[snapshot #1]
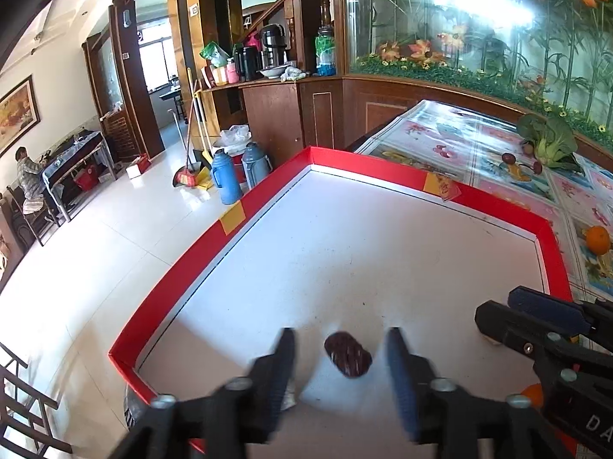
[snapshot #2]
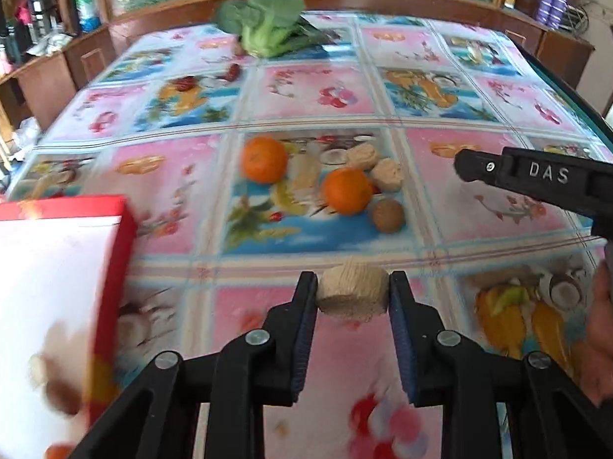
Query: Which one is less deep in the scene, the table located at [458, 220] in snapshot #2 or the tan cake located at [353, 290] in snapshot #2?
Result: The tan cake, by the look of it.
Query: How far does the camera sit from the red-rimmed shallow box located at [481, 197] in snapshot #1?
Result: I'd say 0.218 meters.
